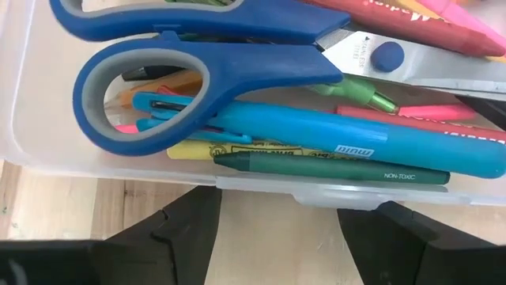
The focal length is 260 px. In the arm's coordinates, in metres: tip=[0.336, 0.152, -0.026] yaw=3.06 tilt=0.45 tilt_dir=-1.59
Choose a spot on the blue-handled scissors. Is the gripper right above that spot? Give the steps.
Blue-handled scissors: pixel (213, 67)
Spot straight below the gripper: (278, 188)
Offset right in the image ~ -0.021 m
Offset up in the image ~ 0.035 m
Image right, in the arm's axes = (cos(yaw), sin(yaw)) = (cos(3.06), sin(3.06)) = (-0.997, 0.082)
Image up, in the arm's axes = (-sin(yaw), cos(yaw)) = (-0.082, -0.997)
Move = offset right * image right + offset up * image up = -0.021 * (-0.997, 0.082) + 0.035 * (-0.082, -0.997) = (0.018, -0.037) m
New position = tip + move = (0.336, 0.152) + (0.018, -0.037) = (0.354, 0.115) m
Distance to move = sqrt(0.018**2 + (-0.037)**2) = 0.041 m
Lined up (within 0.02 m)? 0.041 >= 0.02, so no
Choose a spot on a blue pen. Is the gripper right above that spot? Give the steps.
Blue pen: pixel (332, 142)
Spot straight below the gripper: (278, 188)
Offset right in the image ~ 0.013 m
Offset up in the image ~ 0.016 m
Image right, in the arm's axes = (cos(yaw), sin(yaw)) = (cos(3.06), sin(3.06)) = (-0.997, 0.082)
Image up, in the arm's axes = (-sin(yaw), cos(yaw)) = (-0.082, -0.997)
Move = offset right * image right + offset up * image up = 0.013 * (-0.997, 0.082) + 0.016 * (-0.082, -0.997) = (-0.014, -0.015) m
New position = tip + move = (0.336, 0.152) + (-0.014, -0.015) = (0.322, 0.137) m
Distance to move = sqrt((-0.014)**2 + (-0.015)**2) = 0.021 m
Lined up (within 0.02 m)? 0.021 >= 0.02, so no
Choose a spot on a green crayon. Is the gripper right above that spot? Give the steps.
Green crayon: pixel (332, 168)
Spot straight below the gripper: (278, 188)
Offset right in the image ~ 0.015 m
Offset up in the image ~ 0.008 m
Image right, in the arm's axes = (cos(yaw), sin(yaw)) = (cos(3.06), sin(3.06)) = (-0.997, 0.082)
Image up, in the arm's axes = (-sin(yaw), cos(yaw)) = (-0.082, -0.997)
Move = offset right * image right + offset up * image up = 0.015 * (-0.997, 0.082) + 0.008 * (-0.082, -0.997) = (-0.016, -0.007) m
New position = tip + move = (0.336, 0.152) + (-0.016, -0.007) = (0.320, 0.145) m
Distance to move = sqrt((-0.016)**2 + (-0.007)**2) = 0.017 m
Lined up (within 0.02 m)? 0.017 < 0.02, so yes
